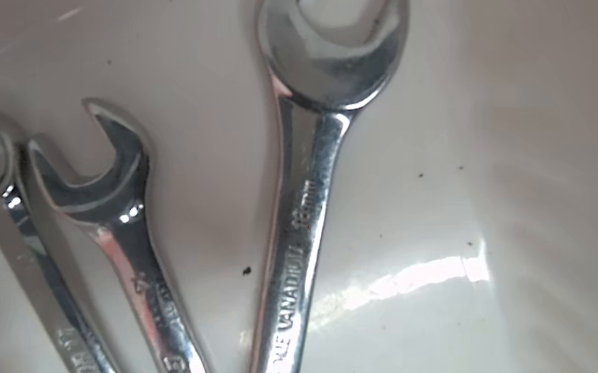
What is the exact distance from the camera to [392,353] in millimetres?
140

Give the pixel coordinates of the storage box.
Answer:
(529, 84)

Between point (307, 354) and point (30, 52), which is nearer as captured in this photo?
point (30, 52)

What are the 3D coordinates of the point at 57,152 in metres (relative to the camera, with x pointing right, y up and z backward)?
(-0.062, 0.008, -0.121)

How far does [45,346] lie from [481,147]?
0.437 feet

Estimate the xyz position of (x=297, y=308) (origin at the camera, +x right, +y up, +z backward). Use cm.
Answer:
(-0.1, -3.3, -13.3)

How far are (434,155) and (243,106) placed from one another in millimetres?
50

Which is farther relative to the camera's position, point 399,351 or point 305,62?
point 399,351

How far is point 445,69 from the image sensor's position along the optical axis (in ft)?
0.391

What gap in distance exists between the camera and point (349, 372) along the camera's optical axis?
5.56 inches

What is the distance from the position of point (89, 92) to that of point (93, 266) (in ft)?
0.146

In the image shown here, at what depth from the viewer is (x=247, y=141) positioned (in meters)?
0.122

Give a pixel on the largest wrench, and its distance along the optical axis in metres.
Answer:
[300,246], 0.129 metres

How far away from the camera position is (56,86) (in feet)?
0.383

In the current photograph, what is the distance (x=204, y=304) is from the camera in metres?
0.134

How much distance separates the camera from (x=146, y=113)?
120mm

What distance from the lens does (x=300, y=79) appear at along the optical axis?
0.384 feet

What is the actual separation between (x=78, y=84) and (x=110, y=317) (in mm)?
61
